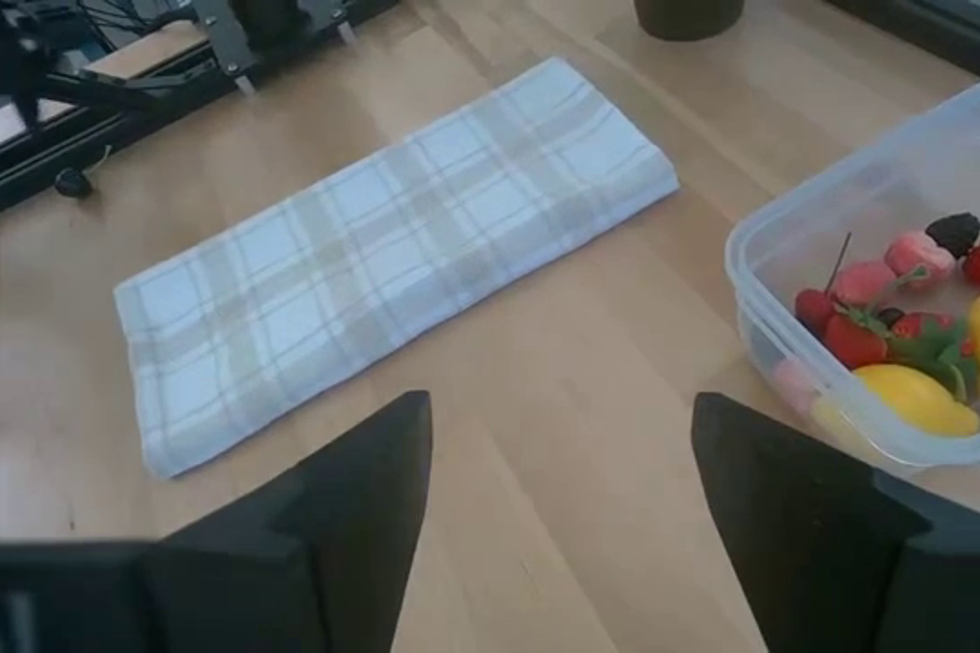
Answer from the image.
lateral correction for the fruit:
Right.
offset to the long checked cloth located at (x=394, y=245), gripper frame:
9.2 centimeters left, 2.9 centimeters down, 27.8 centimeters forward.
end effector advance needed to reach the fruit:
14.7 centimeters.
